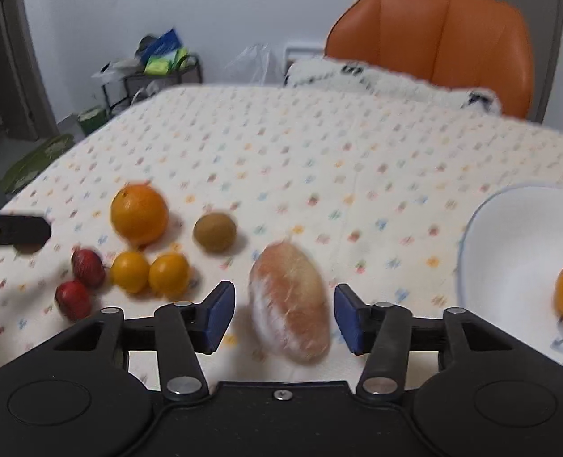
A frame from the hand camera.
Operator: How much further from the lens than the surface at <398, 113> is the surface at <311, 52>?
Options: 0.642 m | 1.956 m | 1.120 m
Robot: 1.120 m
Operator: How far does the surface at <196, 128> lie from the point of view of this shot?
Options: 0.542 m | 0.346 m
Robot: 0.346 m
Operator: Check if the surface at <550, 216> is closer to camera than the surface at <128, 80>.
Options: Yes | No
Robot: Yes
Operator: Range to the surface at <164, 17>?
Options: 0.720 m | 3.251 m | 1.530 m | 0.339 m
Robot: 1.530 m
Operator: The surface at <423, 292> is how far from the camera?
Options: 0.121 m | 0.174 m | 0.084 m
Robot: 0.174 m
